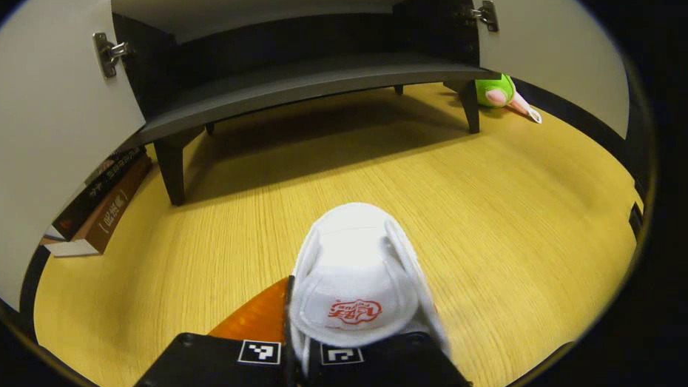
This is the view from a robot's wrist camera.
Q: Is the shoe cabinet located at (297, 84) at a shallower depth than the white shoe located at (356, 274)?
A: no
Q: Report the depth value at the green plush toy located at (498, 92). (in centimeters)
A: 33.1 centimeters
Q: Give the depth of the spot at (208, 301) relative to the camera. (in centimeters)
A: 15.6 centimeters
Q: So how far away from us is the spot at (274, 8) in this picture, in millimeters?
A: 247 millimeters
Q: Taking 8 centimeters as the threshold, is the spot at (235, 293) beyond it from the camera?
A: yes
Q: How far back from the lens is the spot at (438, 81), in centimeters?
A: 22.8 centimeters
